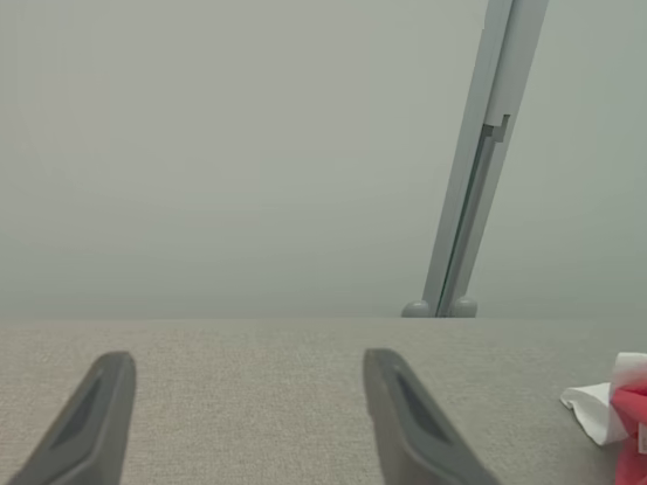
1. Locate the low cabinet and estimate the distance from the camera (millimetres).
Not found
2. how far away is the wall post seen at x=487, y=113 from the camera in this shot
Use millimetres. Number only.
785
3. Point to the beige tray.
Not in this picture
